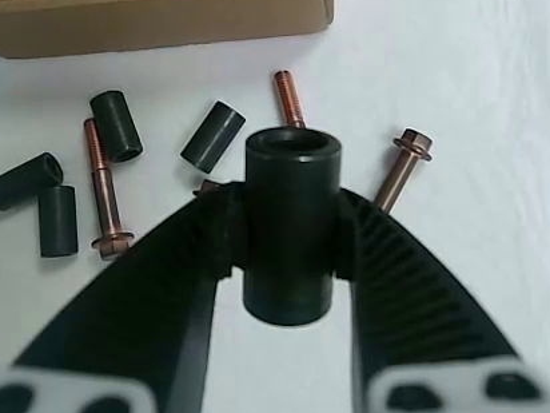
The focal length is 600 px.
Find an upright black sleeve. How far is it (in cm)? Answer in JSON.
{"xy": [290, 198], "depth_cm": 12.8}
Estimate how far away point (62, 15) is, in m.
0.28
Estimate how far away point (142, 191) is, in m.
0.31
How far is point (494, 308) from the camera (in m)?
0.27
